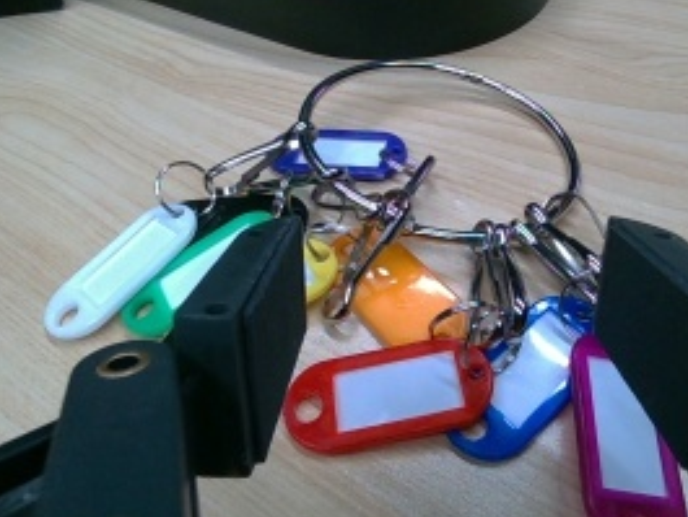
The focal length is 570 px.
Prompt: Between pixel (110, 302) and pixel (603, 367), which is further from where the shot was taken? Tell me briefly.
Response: Pixel (110, 302), I'd say.

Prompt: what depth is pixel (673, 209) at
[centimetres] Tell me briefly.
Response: 15.7 cm.

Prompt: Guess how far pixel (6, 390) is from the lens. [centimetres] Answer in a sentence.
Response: It's roughly 14.8 cm from the lens.

